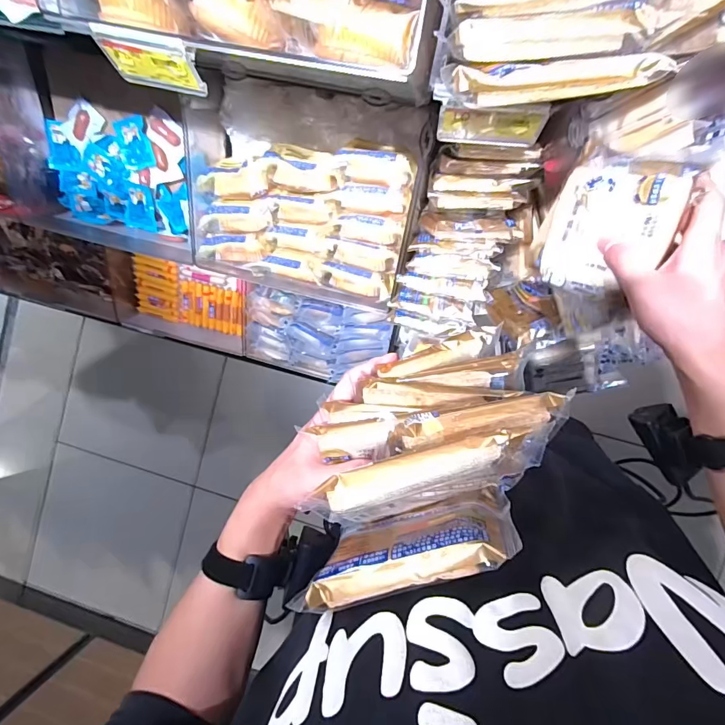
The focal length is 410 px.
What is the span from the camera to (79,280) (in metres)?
0.857

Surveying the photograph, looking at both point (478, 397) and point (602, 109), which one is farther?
point (602, 109)

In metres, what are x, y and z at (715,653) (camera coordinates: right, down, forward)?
(0.151, 0.124, 0.177)

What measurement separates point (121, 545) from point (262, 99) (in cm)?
162.7

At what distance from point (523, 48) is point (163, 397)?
1.579 meters

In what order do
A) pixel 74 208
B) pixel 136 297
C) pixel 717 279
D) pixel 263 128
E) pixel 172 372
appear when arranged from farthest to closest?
pixel 172 372 > pixel 136 297 > pixel 74 208 > pixel 263 128 > pixel 717 279

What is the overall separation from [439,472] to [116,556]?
1.746m

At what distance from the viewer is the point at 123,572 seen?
1543mm

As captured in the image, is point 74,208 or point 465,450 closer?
point 465,450

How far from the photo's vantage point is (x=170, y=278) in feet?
2.880

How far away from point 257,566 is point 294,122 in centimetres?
54.1

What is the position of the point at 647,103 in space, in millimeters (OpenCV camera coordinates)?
(302, -275, 439)

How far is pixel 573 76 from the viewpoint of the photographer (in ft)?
0.831

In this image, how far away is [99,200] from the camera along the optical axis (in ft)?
2.199

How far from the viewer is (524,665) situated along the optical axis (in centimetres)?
19.3

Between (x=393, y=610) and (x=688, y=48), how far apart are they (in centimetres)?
42.4

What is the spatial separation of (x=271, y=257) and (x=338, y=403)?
0.329 m

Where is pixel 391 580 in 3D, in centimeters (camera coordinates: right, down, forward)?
(1.7, 12.9, 24.4)

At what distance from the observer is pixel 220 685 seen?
12.75 inches

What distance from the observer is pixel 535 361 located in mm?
712

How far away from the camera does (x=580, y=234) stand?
1.239 ft

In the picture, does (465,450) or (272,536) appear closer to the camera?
(465,450)

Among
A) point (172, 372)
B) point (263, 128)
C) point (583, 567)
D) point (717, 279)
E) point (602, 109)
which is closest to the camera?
point (583, 567)
